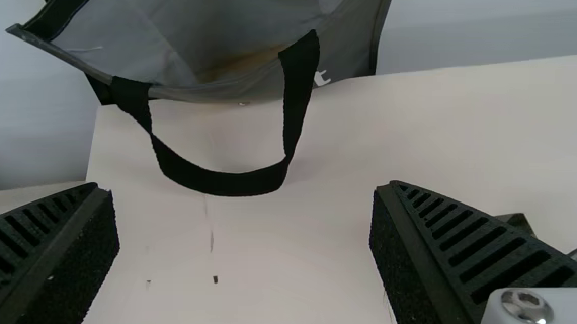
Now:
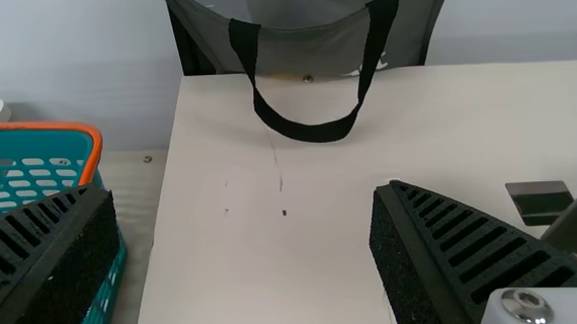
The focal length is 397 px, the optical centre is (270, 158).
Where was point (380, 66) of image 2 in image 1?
[321, 84]
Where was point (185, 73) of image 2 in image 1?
[101, 101]
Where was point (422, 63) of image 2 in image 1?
[372, 71]
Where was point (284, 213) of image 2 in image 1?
[215, 279]
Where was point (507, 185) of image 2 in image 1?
hidden
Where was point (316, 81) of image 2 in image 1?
[253, 104]
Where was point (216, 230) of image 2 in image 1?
[136, 309]
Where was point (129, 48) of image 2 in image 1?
[45, 63]
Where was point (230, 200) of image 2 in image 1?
[153, 268]
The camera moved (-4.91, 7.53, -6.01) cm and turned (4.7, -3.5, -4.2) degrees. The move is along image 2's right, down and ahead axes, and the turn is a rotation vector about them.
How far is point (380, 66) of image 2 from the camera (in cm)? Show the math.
Same point in image 1: (321, 84)
Lens distortion: small
Corrected for the turn = (321, 84) rotated by (-4.7, 3.5, 4.2) degrees = (349, 121)
Shift in y = 121 − 66 = 55 px
Pixels from centre = 121 − 158 = -37 px
Depth = (focal length × move down − pixels from centre × move ahead) ÷ shift = (397 × 7.53 − (-37) × (-6.01)) ÷ 55 = (2989.41 − 222.37) ÷ 55 = 2767.04 ÷ 55 = 50.3 cm
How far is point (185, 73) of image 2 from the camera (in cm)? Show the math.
Same point in image 1: (101, 101)
Lens distortion: small
Corrected for the turn = (101, 101) rotated by (-4.7, 3.5, 4.2) degrees = (134, 124)
Shift in x = 134 − 185 = -51 px
Pixels from centre = 134 − 270 = -136 px
Depth = (focal length × move right − pixels from centre × move ahead) ÷ shift = (397 × (-4.91) − (-136) × (-6.01)) ÷ (-51) = (-1949.27 − 817.36) ÷ (-51) = -2766.63 ÷ (-51) = 54.2 cm
